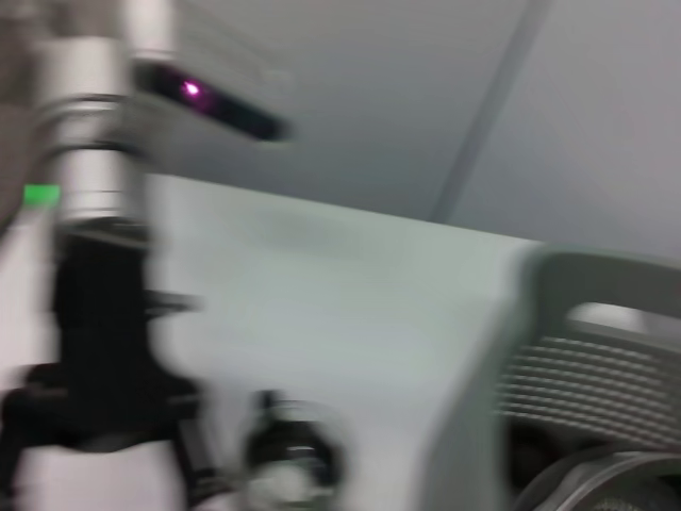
Compute the depth of the surface at (1,462) in camera coordinates. Use a full sentence.
Answer:
Looking through the camera, the surface at (1,462) is about 0.294 metres away.
what is distance of the surface at (120,296) to the camera
Use a full sentence.
Answer:
The z-distance from the camera to the surface at (120,296) is 0.333 metres.
Figure out whether the surface at (309,129) or the surface at (211,409) is nearer the camera. Use a full sentence.
Answer:
Looking at the surface at (211,409) and the surface at (309,129), what sits nearer the lens is the surface at (211,409).
What is the direct line distance between the surface at (641,346) and the surface at (505,353)? Use a full sentence.
Answer:
The surface at (641,346) and the surface at (505,353) are 0.162 metres apart.
depth of the surface at (270,418)
Use a full sentence.
Answer:
The camera sees the surface at (270,418) at a depth of 0.439 metres.
Does the surface at (505,353) or the surface at (641,346) sit farther from the camera? Use a full sentence.
Answer:
Between the surface at (641,346) and the surface at (505,353), the one that lies farther from the camera is the surface at (641,346).
